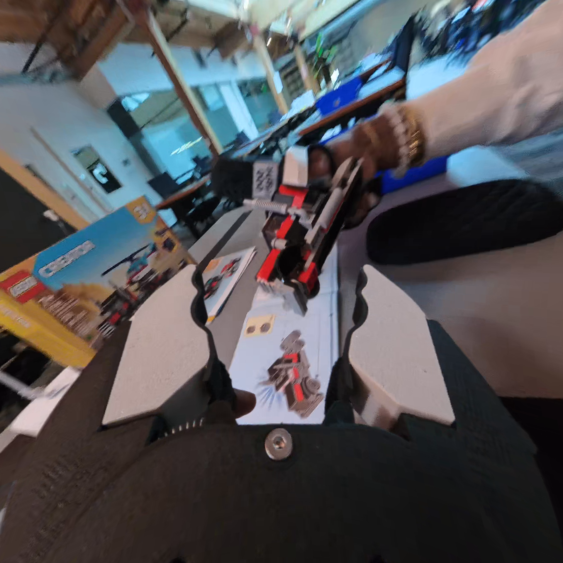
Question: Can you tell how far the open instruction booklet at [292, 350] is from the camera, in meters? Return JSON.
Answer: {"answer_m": 0.247}

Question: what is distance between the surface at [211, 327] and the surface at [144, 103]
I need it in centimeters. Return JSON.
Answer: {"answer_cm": 597.5}

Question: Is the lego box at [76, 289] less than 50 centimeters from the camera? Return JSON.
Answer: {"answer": true}

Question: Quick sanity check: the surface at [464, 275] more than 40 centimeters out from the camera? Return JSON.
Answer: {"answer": false}

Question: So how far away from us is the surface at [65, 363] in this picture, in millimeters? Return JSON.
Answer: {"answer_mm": 326}

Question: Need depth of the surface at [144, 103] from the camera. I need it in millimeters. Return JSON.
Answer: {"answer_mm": 4513}

